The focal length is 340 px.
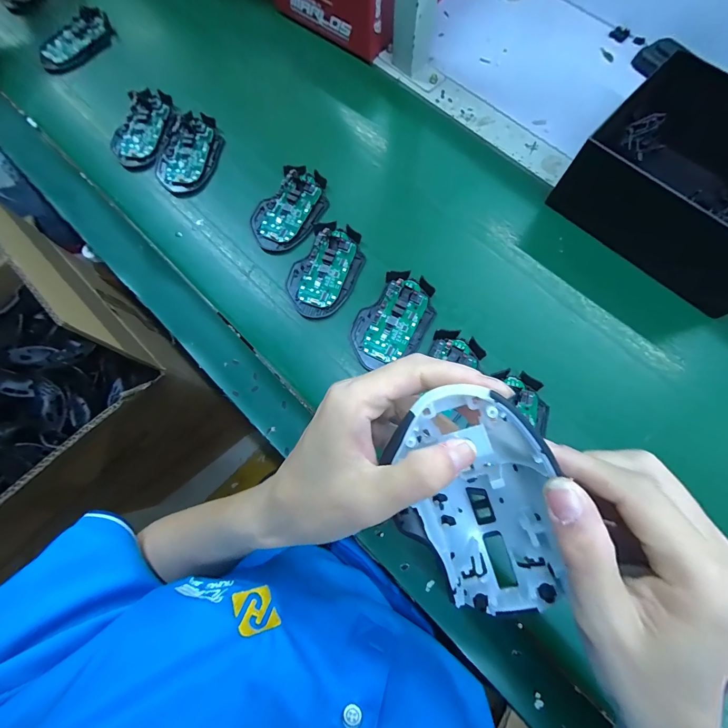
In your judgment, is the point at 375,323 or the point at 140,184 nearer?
the point at 375,323

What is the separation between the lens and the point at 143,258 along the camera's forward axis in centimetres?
41.1

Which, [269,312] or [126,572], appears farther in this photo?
[269,312]

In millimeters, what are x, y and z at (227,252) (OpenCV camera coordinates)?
(-165, -134, 414)

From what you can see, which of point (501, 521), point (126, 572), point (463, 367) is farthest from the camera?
point (126, 572)

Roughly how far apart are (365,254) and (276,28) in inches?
15.86

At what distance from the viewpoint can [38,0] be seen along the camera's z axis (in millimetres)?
532

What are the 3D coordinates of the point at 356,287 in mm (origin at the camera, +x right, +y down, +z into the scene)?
(-9, -87, 394)

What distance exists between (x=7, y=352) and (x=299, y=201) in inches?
21.73

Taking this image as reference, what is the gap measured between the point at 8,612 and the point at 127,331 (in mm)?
386

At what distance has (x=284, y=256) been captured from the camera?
40.9 centimetres

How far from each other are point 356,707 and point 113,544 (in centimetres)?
19.1

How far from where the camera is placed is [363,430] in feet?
0.517

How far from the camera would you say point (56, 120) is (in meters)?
0.487

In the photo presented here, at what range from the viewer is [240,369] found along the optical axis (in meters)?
0.378

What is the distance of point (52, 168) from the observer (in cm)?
45.1

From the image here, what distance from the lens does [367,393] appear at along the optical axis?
0.157m

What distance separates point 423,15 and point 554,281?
0.359 metres

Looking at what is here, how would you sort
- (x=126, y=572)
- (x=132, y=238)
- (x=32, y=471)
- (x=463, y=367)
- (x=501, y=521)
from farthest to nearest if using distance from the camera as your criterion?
1. (x=132, y=238)
2. (x=32, y=471)
3. (x=126, y=572)
4. (x=501, y=521)
5. (x=463, y=367)

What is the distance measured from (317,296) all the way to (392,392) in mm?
254

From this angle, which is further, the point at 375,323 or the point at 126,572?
the point at 375,323

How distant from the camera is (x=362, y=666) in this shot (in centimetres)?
20.9

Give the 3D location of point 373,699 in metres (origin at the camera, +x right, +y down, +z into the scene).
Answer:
(0.006, 0.193, 0.197)
